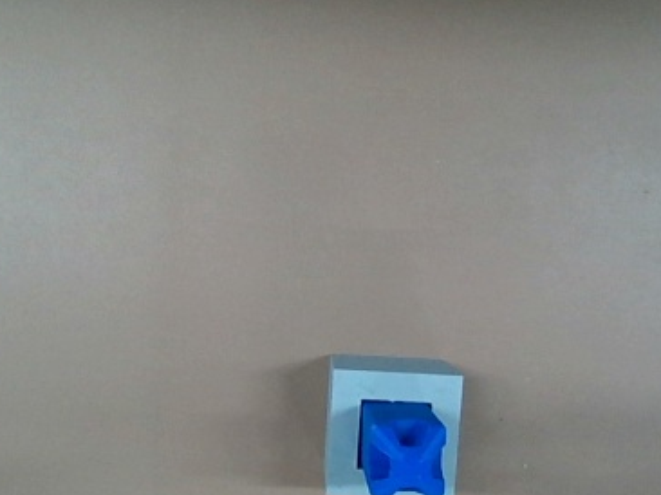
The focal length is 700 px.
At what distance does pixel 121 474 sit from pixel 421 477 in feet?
0.89

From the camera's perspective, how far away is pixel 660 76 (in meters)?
0.57

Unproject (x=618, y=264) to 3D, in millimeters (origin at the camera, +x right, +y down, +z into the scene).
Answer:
(233, 14, 562)

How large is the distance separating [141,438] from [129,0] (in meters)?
0.34

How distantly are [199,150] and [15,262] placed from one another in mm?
169

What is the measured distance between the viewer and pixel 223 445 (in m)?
0.55

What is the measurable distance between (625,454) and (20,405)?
1.614 feet

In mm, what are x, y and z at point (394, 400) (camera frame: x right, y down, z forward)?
(44, 106, 474)

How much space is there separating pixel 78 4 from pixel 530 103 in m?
0.36

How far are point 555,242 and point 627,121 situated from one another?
4.42 inches

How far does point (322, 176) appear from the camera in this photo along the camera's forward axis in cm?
55.5

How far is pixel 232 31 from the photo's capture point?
1.818ft

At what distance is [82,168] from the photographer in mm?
548

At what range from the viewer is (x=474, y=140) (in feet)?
1.84

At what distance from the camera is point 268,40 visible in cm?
55.5

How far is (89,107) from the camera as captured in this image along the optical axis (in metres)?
0.55

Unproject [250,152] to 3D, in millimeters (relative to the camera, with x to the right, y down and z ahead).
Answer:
(-63, -73, 553)

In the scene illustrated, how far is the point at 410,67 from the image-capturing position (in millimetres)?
559
